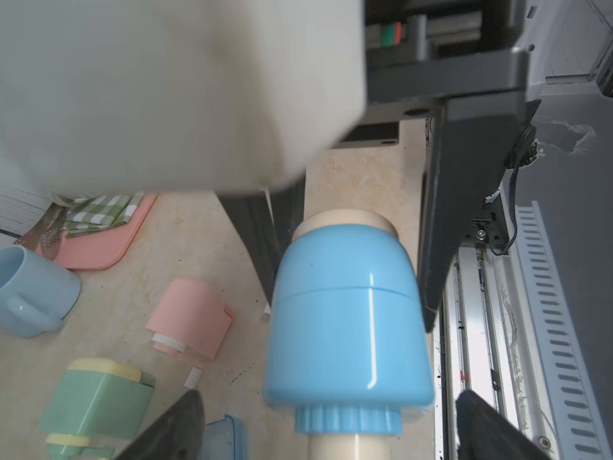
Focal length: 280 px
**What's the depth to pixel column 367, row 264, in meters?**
0.092 meters

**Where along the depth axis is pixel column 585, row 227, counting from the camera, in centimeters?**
34.7 centimeters

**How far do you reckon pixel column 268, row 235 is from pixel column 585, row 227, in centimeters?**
44.8 centimeters

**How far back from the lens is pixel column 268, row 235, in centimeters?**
11.3 centimeters

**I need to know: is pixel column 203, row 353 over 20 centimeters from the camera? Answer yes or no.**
yes

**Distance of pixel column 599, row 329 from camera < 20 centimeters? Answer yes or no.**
no

